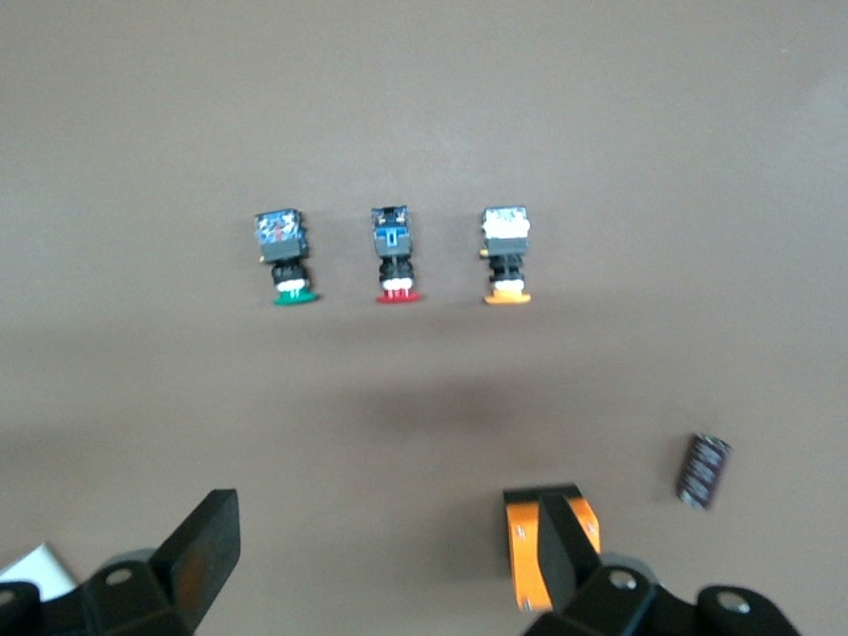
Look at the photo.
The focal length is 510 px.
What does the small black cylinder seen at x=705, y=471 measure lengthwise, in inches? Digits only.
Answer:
2.6
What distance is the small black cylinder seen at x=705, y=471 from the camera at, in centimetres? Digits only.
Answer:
45.7
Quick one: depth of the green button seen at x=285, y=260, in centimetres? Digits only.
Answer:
43.4
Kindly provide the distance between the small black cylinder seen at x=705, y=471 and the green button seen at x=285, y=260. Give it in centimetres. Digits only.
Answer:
41.5
